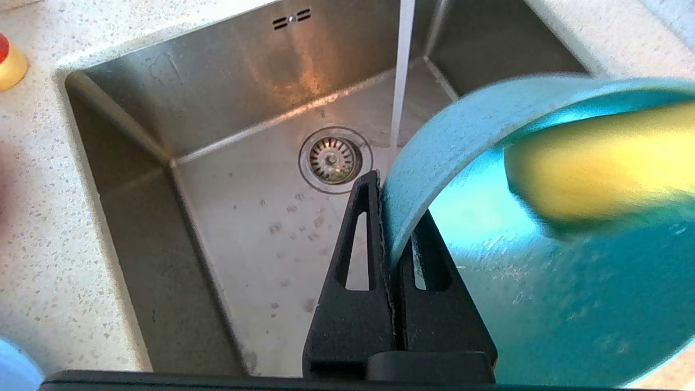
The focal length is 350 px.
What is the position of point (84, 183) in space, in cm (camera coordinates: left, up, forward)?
(23.4, 1.3, 31.6)

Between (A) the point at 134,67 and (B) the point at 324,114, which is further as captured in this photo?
(B) the point at 324,114

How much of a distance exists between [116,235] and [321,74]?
1.194ft

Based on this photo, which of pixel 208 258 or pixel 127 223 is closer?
pixel 127 223

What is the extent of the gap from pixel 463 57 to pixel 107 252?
1.725 ft

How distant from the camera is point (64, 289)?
0.281 m

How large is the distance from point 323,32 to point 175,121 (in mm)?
240

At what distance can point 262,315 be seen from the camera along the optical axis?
0.485 metres

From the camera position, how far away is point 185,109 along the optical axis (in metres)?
0.487

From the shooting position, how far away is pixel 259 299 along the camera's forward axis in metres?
0.492

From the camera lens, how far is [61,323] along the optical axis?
27.1 cm

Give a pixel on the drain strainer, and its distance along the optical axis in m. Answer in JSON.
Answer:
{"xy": [332, 159], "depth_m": 0.569}

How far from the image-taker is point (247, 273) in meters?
0.504

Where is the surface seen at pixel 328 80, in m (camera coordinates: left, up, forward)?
(0.029, 0.190, 0.572)

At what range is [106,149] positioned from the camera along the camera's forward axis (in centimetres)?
38.6

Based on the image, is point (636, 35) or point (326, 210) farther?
point (326, 210)

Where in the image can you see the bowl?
[543,304]

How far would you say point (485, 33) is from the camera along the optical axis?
0.486m

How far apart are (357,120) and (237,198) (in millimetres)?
232
